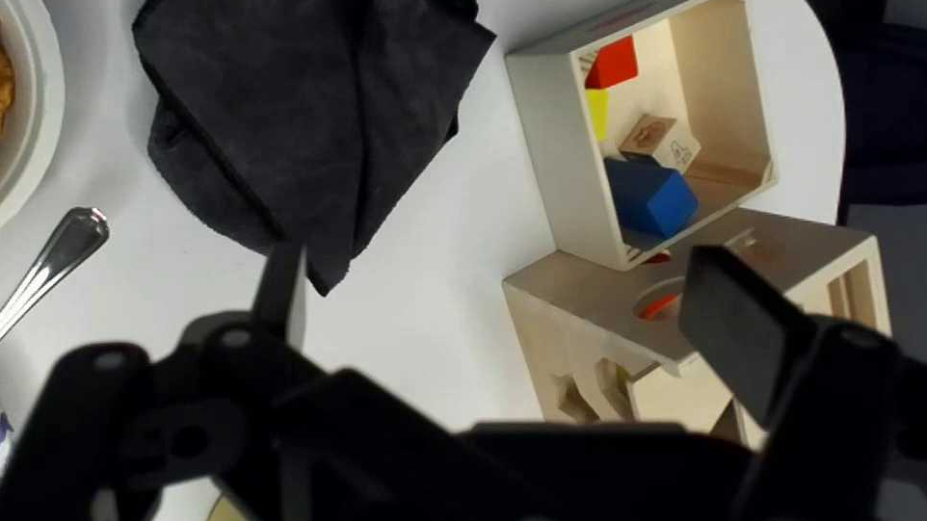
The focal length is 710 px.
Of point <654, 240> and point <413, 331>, point <654, 240> is higher.
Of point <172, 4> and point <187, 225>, point <172, 4> is higher.
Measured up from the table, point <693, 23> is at 2.3cm.
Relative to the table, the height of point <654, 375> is 13.1cm.
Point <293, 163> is 3.4cm above the table.
